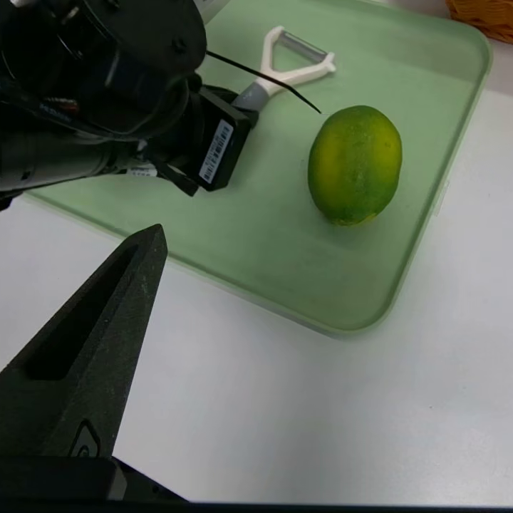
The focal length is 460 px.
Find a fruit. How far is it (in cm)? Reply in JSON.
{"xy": [355, 164], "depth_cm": 29.3}
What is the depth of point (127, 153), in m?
0.26
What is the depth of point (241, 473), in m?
0.31
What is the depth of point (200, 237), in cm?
36.4
